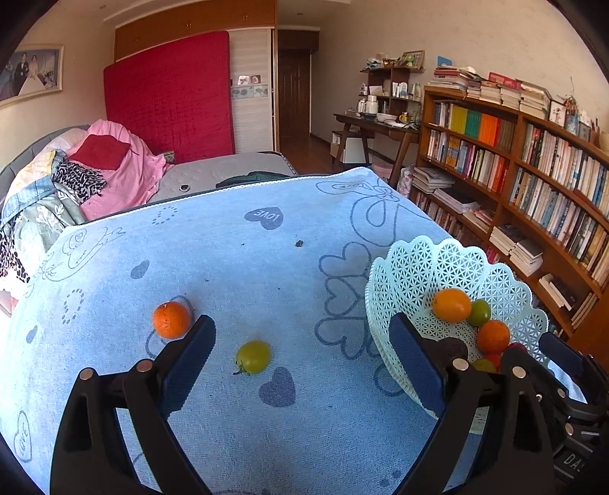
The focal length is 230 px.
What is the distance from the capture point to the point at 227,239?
333 millimetres

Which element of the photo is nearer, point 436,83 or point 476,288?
point 476,288

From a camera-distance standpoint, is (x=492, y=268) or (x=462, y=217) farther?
(x=462, y=217)

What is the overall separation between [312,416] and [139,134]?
3.36m

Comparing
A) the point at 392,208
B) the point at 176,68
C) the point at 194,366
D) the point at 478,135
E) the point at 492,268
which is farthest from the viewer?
the point at 176,68

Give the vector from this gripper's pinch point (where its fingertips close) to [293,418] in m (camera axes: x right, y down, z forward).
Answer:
(-0.006, 0.096, 0.019)

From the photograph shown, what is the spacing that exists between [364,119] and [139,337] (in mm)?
2215

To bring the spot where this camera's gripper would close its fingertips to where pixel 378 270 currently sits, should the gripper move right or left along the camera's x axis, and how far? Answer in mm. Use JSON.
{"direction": "right", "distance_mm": 68}

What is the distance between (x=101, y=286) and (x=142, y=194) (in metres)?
1.36

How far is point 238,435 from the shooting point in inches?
5.31

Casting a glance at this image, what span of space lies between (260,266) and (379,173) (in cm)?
207.6

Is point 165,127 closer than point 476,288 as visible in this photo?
No

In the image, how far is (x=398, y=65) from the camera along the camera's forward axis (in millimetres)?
1505

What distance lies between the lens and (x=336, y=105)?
3372mm

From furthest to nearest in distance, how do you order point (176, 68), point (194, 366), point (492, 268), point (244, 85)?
point (244, 85) > point (176, 68) > point (492, 268) > point (194, 366)

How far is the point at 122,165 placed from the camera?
1.17 metres

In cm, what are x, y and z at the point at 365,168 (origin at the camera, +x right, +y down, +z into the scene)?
(16.1, -21.1, 55.9)

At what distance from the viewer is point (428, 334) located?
0.640 feet

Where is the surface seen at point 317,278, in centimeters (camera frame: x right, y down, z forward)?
(1.8, 3.1, 27.3)

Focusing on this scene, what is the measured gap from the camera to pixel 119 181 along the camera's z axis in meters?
1.06

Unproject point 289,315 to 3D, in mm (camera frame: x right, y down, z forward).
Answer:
(-13, 65, 232)

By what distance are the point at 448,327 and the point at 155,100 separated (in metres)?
3.34

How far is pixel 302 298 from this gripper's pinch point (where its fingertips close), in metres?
0.12

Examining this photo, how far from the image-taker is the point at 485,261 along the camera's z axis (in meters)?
0.22

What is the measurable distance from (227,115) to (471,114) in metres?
2.60

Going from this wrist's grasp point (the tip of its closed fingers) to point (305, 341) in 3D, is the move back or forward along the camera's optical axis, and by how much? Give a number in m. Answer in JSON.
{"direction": "forward", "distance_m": 0.078}

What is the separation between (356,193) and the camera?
432mm
